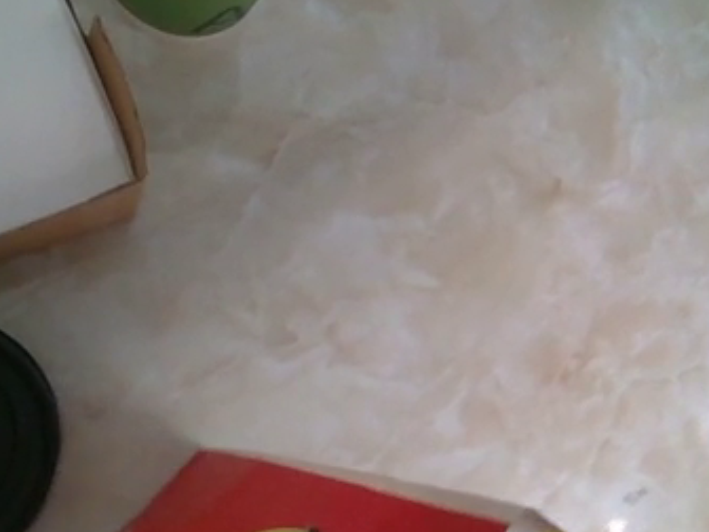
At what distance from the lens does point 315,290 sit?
0.358 meters

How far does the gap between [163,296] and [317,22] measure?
0.142 meters

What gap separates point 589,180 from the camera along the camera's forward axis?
0.411m

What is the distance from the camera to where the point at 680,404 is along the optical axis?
0.407 meters

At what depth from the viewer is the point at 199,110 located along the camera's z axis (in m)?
0.355

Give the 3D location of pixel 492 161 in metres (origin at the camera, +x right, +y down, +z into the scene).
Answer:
(0.067, -0.050, 0.395)

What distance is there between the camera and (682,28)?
0.447m

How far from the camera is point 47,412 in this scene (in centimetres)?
29.0

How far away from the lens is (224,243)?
349 mm

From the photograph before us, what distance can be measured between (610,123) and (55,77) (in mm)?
267

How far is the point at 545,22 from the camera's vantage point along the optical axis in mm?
418

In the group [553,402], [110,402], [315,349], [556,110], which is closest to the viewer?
[110,402]

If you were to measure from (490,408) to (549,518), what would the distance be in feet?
0.191

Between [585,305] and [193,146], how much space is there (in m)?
0.198

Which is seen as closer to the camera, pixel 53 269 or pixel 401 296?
pixel 53 269

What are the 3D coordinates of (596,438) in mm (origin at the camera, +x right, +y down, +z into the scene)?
(116, 82, 389)

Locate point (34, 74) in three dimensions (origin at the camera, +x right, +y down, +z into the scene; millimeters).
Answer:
(-110, -66, 295)

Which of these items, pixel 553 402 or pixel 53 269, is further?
pixel 553 402

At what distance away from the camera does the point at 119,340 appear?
0.330 m

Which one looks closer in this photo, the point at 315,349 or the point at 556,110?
the point at 315,349

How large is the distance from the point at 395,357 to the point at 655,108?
20.0cm

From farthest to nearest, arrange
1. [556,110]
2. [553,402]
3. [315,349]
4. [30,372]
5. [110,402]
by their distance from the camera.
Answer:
[556,110] → [553,402] → [315,349] → [110,402] → [30,372]

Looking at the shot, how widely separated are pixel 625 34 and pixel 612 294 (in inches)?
5.57
